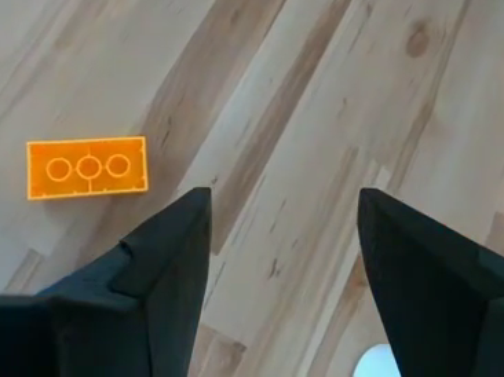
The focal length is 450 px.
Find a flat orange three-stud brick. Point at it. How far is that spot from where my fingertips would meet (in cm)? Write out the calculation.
Where the fingertips would meet: pixel (292, 211), depth ≈ 11.0 cm
Flat orange three-stud brick: pixel (87, 168), depth ≈ 25.0 cm
Forward = object depth − fingertip depth = 25.0 − 11.0 = 14.0 cm
Right of the fingertips ≈ -10.2 cm
Down from the fingertips ≈ 0.1 cm
Distance = √(forward² + right² + down²) = √(14.0² + (-10.2)² + 0.1²) = 17.3 cm
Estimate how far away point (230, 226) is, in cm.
28.4
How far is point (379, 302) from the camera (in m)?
0.09
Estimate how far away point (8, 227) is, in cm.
24.8
